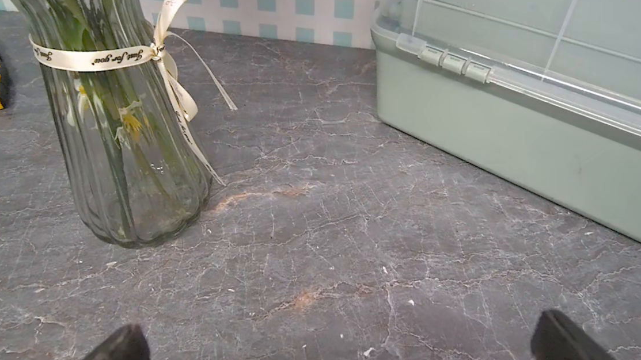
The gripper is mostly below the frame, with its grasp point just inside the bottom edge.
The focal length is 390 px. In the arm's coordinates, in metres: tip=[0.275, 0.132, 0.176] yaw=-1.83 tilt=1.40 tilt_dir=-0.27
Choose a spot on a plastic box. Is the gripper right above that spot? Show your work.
Plastic box: at (640, 48)
Going straight down, the gripper lands: below the picture
Gap right in the picture ≈ 0.207 m
Gap up in the picture ≈ 0.199 m
Picture right, in the arm's axes = (cos(yaw), sin(yaw)) = (cos(-1.83), sin(-1.83)) = (-0.256, -0.967)
Picture up, in the arm's axes = (-sin(yaw), cos(yaw)) = (0.967, -0.256)
Move = gap right × picture right + gap up × picture up = 0.207 × (-0.256, -0.967) + 0.199 × (0.967, -0.256) = (0.139, -0.251) m
New position = tip + move = (0.275, 0.132) + (0.139, -0.251) = (0.414, -0.119) m
Length of the move = √(0.139² + (-0.251)²) = 0.287 m
Lined up (within 0.02 m)? 0.287 ≥ 0.02, so no
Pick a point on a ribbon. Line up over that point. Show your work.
Ribbon: at (83, 62)
Going straight down, the gripper lands: below the picture
Gap right in the picture ≈ -0.154 m
Gap up in the picture ≈ 0.166 m
Picture right, in the arm's axes = (cos(yaw), sin(yaw)) = (cos(-1.83), sin(-1.83)) = (-0.256, -0.967)
Picture up, in the arm's axes = (-sin(yaw), cos(yaw)) = (0.967, -0.256)
Move = gap right × picture right + gap up × picture up = -0.154 × (-0.256, -0.967) + 0.166 × (0.967, -0.256) = (0.200, 0.106) m
New position = tip + move = (0.275, 0.132) + (0.200, 0.106) = (0.475, 0.238) m
Length of the move = √(0.200² + 0.106²) = 0.226 m
Lined up before moving (within 0.02 m)? 0.226 ≥ 0.02, so no
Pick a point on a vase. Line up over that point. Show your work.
Vase: at (137, 175)
Going straight down, the gripper lands: below the picture
Gap right in the picture ≈ -0.146 m
Gap up in the picture ≈ 0.167 m
Picture right, in the arm's axes = (cos(yaw), sin(yaw)) = (cos(-1.83), sin(-1.83)) = (-0.256, -0.967)
Picture up, in the arm's axes = (-sin(yaw), cos(yaw)) = (0.967, -0.256)
Move = gap right × picture right + gap up × picture up = -0.146 × (-0.256, -0.967) + 0.167 × (0.967, -0.256) = (0.199, 0.098) m
New position = tip + move = (0.275, 0.132) + (0.199, 0.098) = (0.474, 0.230) m
Length of the move = √(0.199² + 0.098²) = 0.222 m
Lined up before moving (within 0.02 m)? 0.222 ≥ 0.02, so no
